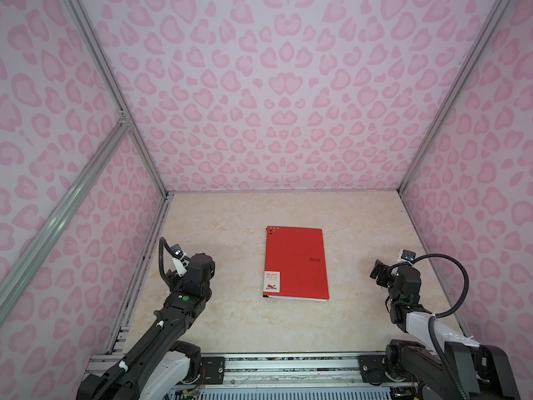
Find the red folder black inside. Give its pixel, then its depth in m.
(295, 266), 0.963 m
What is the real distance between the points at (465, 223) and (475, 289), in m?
0.226
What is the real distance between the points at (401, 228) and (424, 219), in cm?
11.9
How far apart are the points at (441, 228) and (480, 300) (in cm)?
29.1
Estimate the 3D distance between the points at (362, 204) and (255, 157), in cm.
55.6
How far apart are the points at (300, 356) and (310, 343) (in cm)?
5.0
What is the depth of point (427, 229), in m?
1.085
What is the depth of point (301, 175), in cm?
120.5
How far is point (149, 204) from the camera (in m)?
1.164
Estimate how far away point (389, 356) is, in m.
0.672
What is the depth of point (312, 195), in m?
1.223
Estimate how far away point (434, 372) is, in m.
0.515
